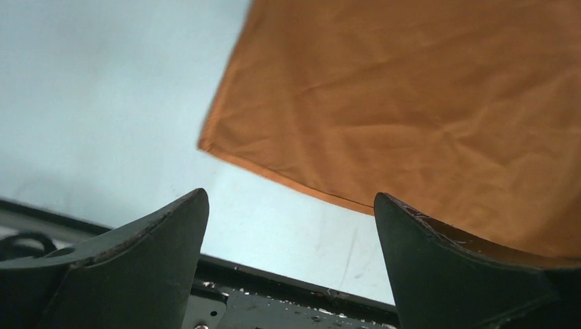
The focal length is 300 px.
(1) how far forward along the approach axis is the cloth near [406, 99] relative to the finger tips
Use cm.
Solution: 13 cm
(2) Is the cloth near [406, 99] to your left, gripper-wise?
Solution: no
